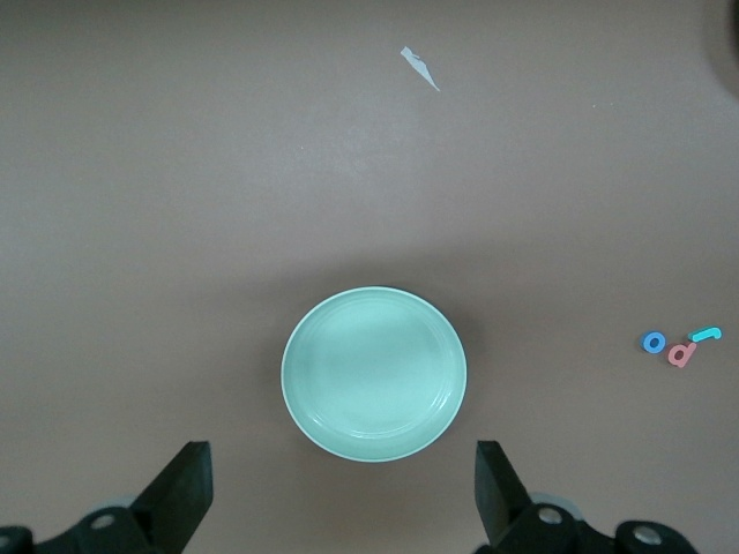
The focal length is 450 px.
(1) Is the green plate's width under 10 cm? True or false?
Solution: false
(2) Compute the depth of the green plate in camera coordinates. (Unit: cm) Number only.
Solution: 50
